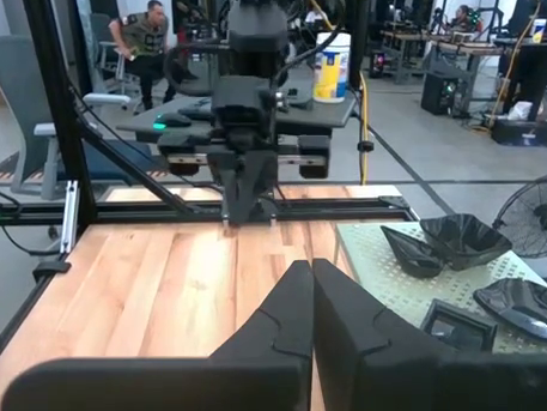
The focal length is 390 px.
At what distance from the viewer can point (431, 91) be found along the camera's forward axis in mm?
4911

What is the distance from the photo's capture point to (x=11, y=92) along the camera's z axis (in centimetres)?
159.6

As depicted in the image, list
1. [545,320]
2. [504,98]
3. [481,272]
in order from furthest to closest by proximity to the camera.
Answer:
[504,98]
[481,272]
[545,320]

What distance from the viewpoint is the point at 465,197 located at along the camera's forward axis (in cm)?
275.5

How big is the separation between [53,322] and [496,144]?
415.9cm

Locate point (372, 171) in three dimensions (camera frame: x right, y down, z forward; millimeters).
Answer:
(796, -269, 3115)

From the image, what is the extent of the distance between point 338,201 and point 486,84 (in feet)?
16.42

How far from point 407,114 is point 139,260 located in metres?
4.54

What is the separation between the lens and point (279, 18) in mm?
387

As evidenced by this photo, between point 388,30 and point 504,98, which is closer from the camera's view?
point 504,98

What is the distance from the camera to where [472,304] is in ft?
1.40

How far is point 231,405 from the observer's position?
0.117 ft

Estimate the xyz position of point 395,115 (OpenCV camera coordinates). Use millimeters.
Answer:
(1452, -1068, 4620)

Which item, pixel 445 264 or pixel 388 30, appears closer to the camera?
pixel 445 264

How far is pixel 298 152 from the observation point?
0.42 meters

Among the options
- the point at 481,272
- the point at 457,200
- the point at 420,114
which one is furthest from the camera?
the point at 420,114

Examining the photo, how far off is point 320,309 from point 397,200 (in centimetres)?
90.4

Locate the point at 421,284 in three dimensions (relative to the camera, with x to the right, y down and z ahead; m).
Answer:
(0.175, 0.093, 0.456)

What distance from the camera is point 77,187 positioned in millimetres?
788

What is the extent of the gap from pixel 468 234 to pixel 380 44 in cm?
653.1

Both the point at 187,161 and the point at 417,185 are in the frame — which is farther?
the point at 417,185

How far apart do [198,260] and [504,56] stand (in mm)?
4587

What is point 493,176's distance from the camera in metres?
3.08
